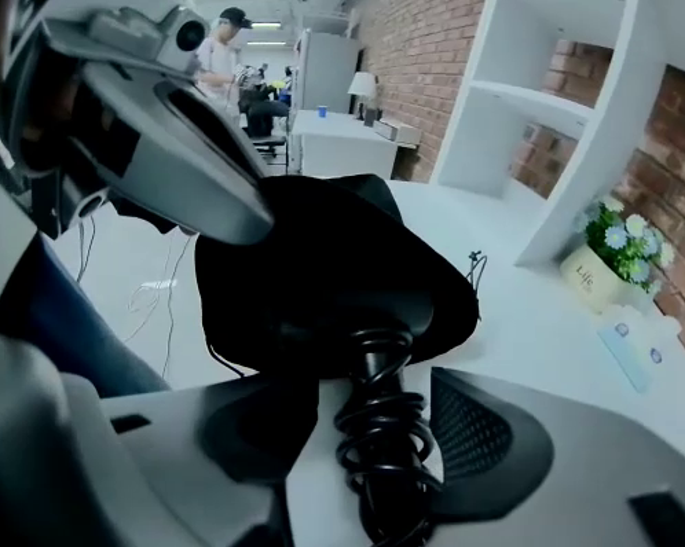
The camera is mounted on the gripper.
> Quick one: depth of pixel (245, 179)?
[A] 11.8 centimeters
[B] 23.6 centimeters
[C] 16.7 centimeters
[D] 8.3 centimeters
[D] 8.3 centimeters
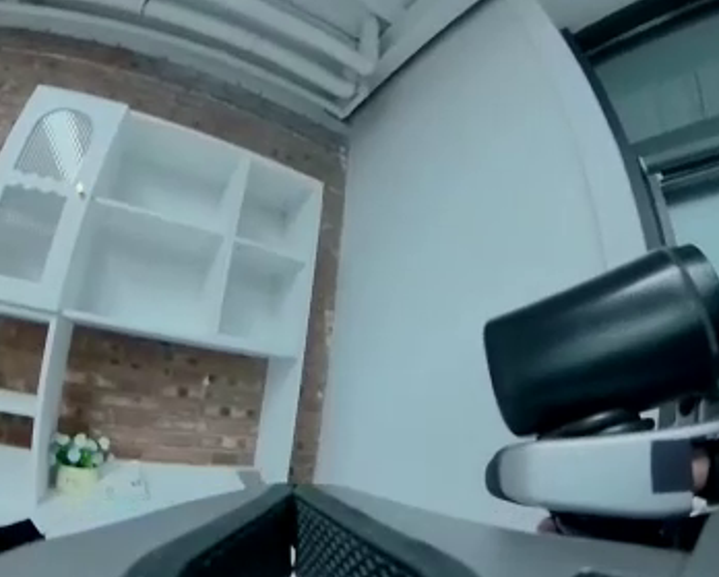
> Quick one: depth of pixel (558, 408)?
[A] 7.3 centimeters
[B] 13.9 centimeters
[B] 13.9 centimeters
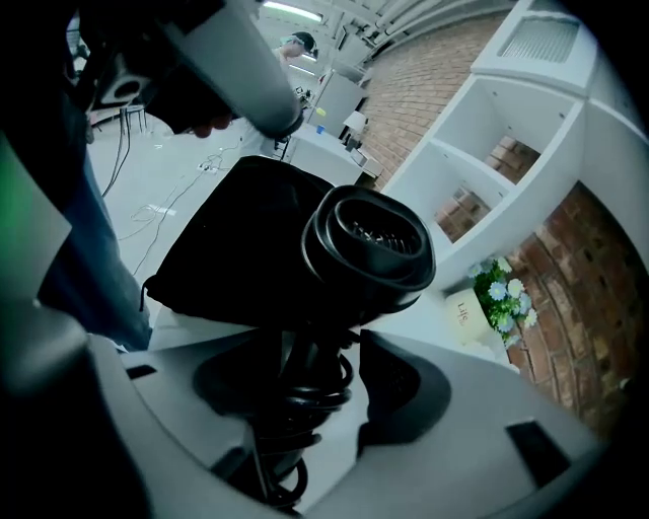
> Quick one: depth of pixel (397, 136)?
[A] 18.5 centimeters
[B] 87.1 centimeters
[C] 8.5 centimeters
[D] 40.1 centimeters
[B] 87.1 centimeters
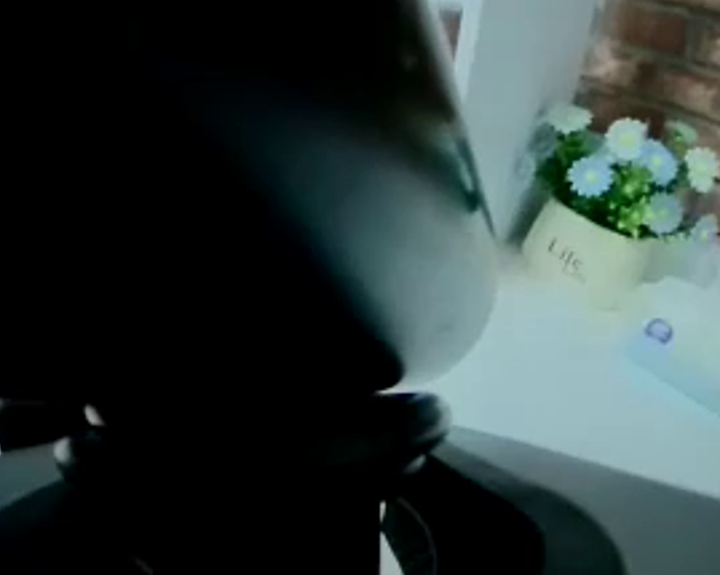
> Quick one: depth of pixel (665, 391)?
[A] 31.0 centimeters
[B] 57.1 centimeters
[A] 31.0 centimeters
